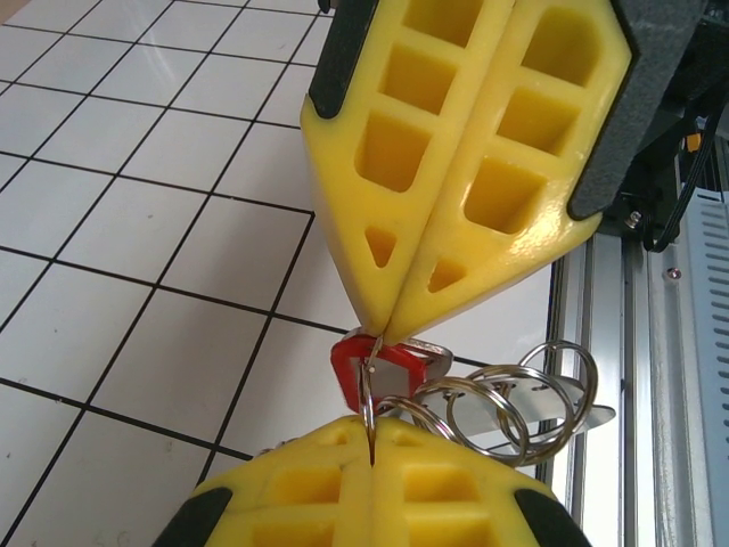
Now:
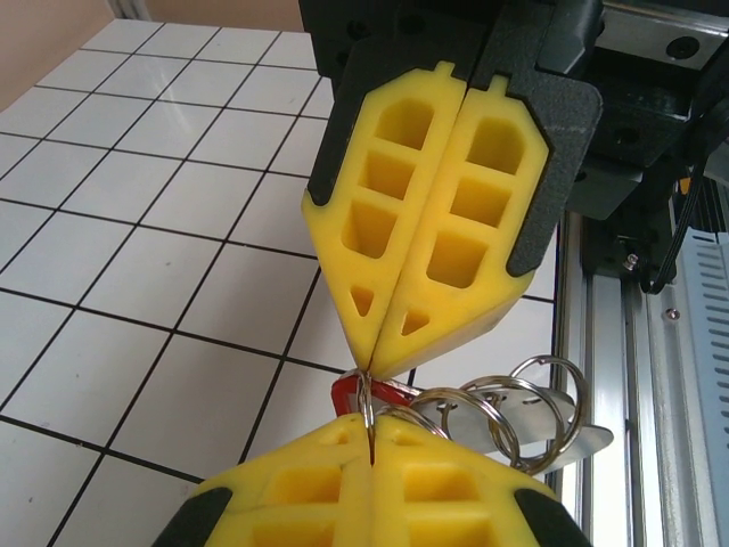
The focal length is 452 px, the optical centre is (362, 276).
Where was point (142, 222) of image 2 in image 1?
[122, 173]
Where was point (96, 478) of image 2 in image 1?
[76, 433]
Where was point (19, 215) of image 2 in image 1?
out of view
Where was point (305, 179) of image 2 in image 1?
[296, 130]
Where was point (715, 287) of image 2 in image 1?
[718, 247]
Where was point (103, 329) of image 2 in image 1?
[81, 283]
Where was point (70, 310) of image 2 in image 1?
[46, 263]
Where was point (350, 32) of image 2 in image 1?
moved
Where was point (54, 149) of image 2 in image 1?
[26, 94]
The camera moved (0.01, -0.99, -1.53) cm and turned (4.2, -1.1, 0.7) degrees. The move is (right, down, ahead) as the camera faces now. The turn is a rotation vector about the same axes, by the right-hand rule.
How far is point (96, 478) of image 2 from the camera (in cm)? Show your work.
Same point in image 1: (76, 433)
Lens distortion: small
Corrected for the turn = (76, 433) rotated by (-4.2, 1.1, -0.7) degrees = (82, 473)
Parallax in x = 82 − 96 = -14 px
Pixels from centre = 82 − 362 = -280 px
Depth = (focal length × move right − pixels from centre × move ahead) ÷ parallax = (452 × 0.01 − (-280) × (-1.53)) ÷ (-14) = (4.52 − 428.4) ÷ (-14) = -423.88 ÷ (-14) = 30.3 cm
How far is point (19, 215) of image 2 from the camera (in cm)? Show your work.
Same point in image 1: out of view, so can't triangulate
Depth ≈ 46.9 cm
